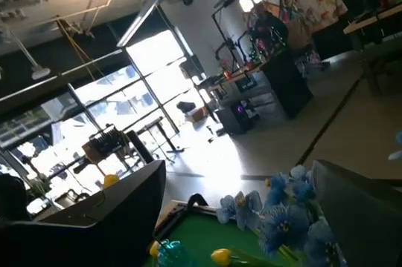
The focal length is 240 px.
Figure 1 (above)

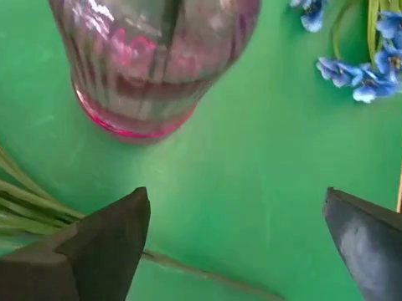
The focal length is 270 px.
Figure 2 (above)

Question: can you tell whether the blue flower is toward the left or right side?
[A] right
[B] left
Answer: A

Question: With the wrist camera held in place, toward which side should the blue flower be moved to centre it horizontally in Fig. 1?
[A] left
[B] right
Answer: A

